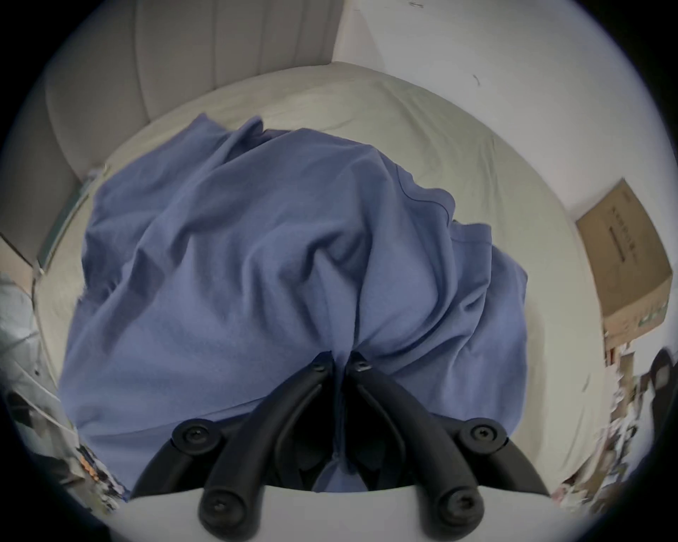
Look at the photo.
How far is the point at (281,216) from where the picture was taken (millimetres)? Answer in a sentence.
From where the picture was taken, the point at (281,216) is about 123 millimetres away.
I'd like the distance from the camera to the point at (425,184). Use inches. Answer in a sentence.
From the lens, the point at (425,184) is about 7.5 inches away.
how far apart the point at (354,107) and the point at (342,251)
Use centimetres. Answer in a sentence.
The point at (354,107) and the point at (342,251) sit about 28.1 centimetres from each other.
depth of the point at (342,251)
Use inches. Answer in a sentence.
The camera is separated from the point at (342,251) by 4.8 inches.
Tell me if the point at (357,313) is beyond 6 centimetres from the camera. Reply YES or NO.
YES
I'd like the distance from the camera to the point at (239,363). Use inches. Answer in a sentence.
In this image, the depth of the point at (239,363) is roughly 3.7 inches.
